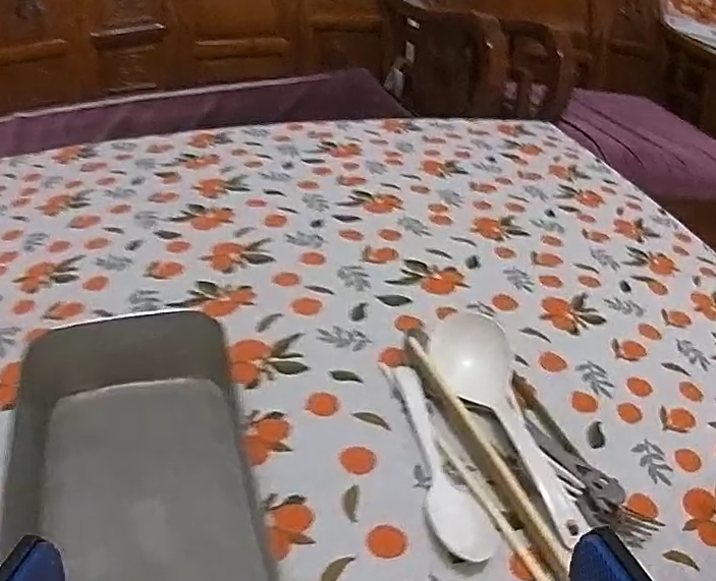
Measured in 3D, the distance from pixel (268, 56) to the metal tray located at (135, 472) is 119 centimetres.
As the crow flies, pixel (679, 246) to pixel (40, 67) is 127 centimetres.
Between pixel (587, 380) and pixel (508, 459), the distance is 10 centimetres.
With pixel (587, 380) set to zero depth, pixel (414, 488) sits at -9 centimetres.
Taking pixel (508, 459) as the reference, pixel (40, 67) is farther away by 84 centimetres.
